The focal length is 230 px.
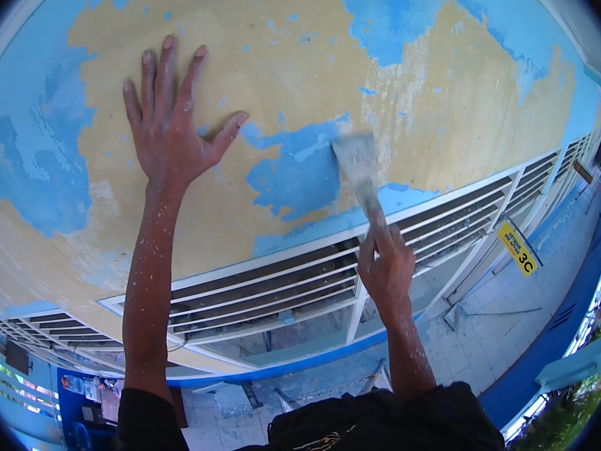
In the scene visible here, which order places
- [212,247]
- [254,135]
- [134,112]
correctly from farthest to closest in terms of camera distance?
[212,247]
[254,135]
[134,112]

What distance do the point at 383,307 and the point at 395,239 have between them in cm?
10.6

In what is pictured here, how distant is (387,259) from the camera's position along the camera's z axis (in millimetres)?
296

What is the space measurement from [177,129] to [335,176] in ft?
0.820

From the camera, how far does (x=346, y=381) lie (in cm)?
251.5

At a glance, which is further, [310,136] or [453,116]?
[453,116]

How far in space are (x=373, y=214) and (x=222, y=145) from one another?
8.70 inches

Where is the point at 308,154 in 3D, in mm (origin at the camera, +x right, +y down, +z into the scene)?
(12, -103, 323)

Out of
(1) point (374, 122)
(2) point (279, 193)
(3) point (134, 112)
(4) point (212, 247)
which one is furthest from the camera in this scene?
(4) point (212, 247)

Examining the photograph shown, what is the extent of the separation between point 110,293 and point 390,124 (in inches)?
28.57

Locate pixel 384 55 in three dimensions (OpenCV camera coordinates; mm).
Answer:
(114, -226, 232)

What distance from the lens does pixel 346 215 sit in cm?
45.2

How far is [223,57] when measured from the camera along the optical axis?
7.64 inches

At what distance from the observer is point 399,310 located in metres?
0.312

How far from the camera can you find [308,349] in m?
1.670

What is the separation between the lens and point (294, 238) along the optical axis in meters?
0.455

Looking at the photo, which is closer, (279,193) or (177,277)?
(279,193)

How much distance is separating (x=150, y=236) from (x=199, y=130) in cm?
14.6

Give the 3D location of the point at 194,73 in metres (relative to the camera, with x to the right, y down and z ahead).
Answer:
(-0.108, -0.154, 0.179)

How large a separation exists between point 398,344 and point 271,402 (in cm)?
314.7

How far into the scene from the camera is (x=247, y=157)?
0.991 feet

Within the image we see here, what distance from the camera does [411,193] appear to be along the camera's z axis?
0.463 m

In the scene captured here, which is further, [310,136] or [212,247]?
[212,247]
